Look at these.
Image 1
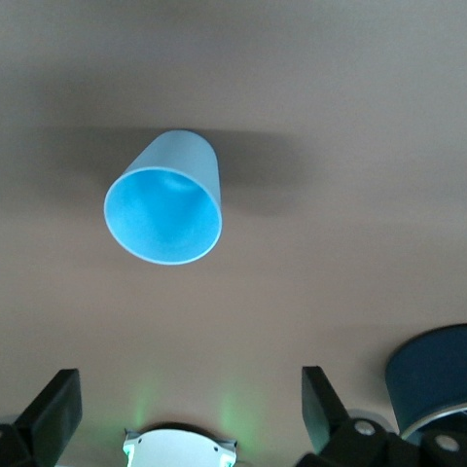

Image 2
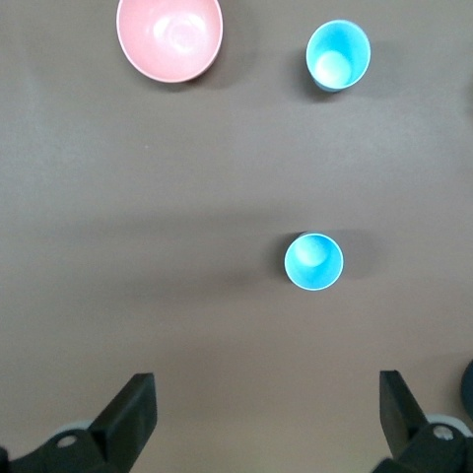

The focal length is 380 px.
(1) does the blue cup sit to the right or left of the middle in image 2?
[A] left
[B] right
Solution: B
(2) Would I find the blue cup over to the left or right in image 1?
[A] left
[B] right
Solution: A
